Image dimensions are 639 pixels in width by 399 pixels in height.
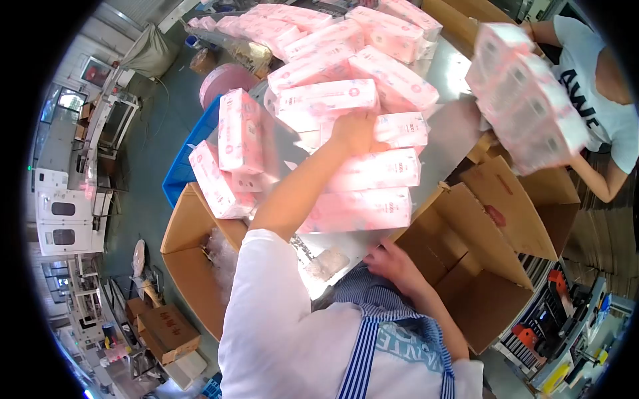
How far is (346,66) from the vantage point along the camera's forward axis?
48.6 centimetres

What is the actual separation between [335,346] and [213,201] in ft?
1.559

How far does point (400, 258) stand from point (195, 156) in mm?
630

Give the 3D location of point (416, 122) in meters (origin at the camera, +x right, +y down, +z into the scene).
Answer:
(0.179, -0.196, 0.421)

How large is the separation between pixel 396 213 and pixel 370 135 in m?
0.174

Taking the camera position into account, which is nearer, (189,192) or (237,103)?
(237,103)

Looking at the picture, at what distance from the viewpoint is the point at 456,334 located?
0.978ft

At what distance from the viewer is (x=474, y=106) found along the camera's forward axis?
1.606ft

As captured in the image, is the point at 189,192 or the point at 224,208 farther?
the point at 189,192

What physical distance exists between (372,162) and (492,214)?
1.760 feet

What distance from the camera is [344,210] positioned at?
43.5 cm

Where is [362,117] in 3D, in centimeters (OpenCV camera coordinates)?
(5.1, -19.3, 40.8)

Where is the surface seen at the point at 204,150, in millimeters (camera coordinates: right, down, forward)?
(-398, -170, 495)

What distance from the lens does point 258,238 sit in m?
0.257

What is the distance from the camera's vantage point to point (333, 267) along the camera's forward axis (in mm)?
564

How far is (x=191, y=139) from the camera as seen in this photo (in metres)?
1.031

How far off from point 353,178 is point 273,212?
0.667ft

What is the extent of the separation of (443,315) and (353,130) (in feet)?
1.331

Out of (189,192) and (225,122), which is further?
(189,192)

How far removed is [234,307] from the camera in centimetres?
18.3

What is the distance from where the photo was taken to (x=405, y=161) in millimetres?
423
